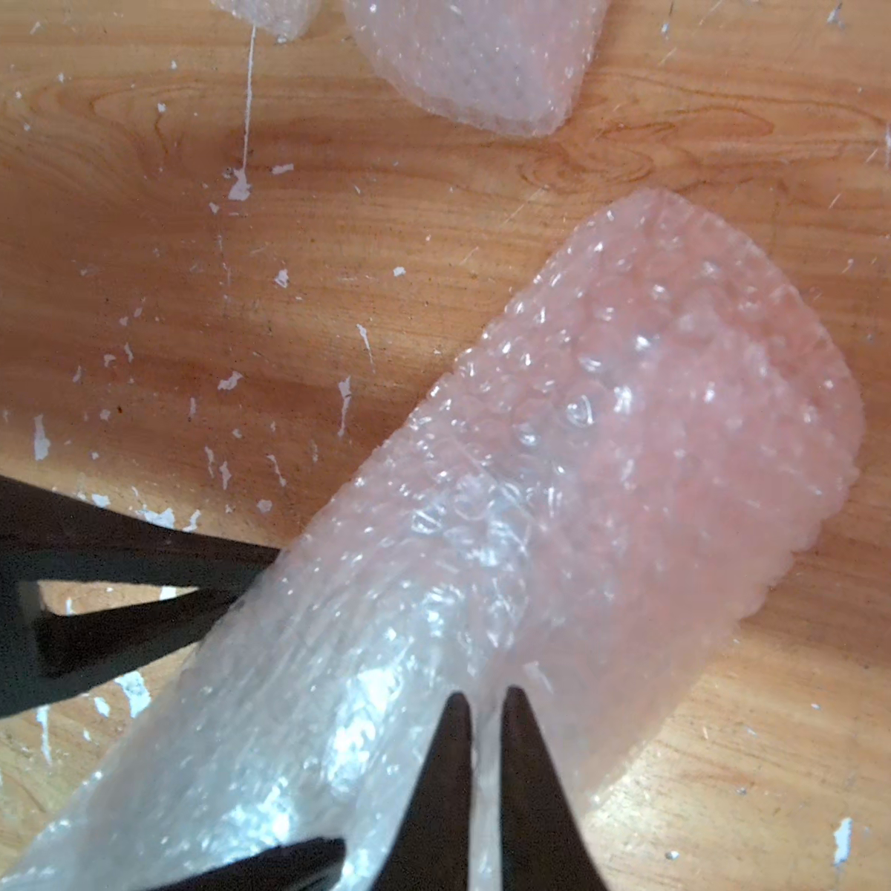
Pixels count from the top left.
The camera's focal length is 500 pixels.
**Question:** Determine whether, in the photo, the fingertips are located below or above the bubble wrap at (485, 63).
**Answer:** Below

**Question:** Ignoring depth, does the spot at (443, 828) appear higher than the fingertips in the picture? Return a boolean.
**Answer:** False

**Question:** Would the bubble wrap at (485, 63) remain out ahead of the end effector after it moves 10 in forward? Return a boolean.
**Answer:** False

